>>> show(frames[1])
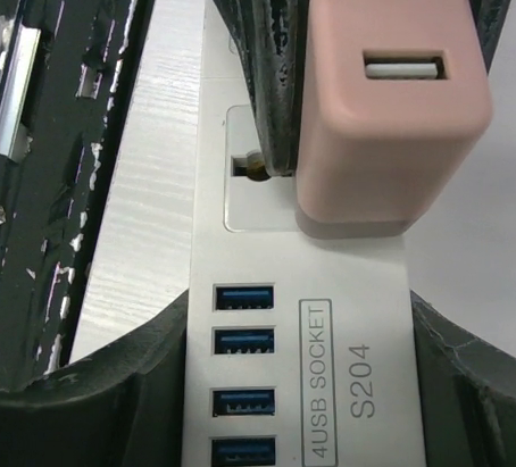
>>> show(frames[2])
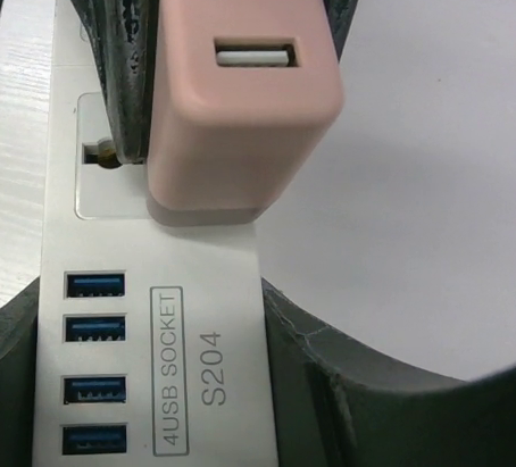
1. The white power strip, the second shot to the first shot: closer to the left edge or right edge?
Right edge
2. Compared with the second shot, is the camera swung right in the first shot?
No
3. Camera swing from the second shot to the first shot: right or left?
Left
